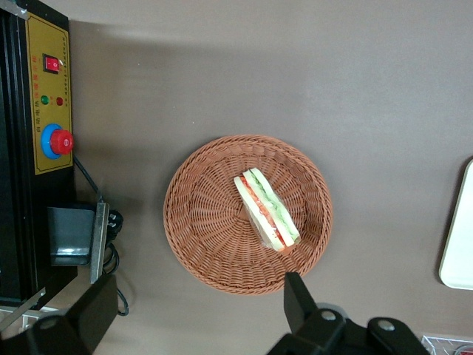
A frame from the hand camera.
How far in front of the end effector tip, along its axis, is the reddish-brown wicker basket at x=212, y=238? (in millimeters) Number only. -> 369
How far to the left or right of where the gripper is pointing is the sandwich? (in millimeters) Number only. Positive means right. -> 63
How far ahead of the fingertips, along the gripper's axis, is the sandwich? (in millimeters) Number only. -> 278
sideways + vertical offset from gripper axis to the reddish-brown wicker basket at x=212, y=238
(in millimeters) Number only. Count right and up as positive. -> [-35, -119]
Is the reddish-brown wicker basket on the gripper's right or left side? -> left
